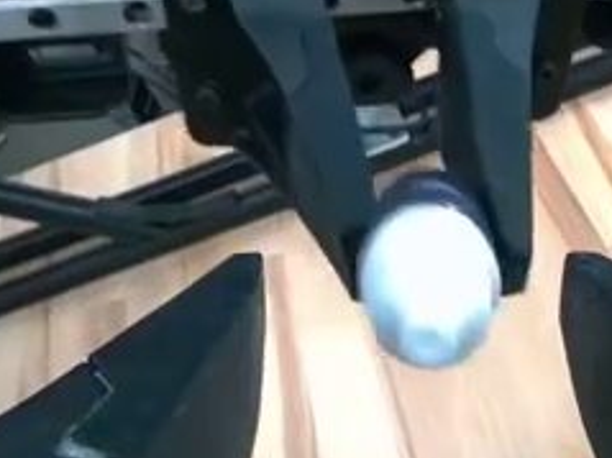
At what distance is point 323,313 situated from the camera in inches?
23.76

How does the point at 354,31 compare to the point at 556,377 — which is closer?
the point at 354,31

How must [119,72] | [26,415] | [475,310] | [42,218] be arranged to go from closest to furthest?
[26,415], [475,310], [119,72], [42,218]

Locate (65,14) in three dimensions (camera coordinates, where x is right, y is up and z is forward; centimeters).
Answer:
(-5.1, 4.6, 17.8)

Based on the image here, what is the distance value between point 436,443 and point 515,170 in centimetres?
40.6

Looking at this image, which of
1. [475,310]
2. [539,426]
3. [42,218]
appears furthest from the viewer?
[42,218]

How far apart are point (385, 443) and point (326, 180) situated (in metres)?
0.417

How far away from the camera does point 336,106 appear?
0.448 ft

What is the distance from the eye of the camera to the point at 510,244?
0.123m

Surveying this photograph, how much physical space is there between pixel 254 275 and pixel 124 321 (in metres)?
0.589

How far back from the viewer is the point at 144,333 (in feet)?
0.268

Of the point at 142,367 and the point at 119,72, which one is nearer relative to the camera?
the point at 142,367

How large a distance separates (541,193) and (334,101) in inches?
19.61

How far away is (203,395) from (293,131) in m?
0.071

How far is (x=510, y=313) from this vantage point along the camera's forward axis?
0.548 meters

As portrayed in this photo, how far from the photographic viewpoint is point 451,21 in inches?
5.84

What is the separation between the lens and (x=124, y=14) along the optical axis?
0.585 ft

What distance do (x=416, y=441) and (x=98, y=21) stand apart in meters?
0.393

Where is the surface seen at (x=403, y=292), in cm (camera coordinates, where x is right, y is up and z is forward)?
(1.2, -0.8, 10.6)

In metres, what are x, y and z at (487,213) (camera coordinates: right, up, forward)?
(0.028, 0.002, 0.127)

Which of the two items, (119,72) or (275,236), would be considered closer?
(119,72)

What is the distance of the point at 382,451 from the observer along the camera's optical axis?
0.517 meters

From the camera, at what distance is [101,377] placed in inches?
2.86
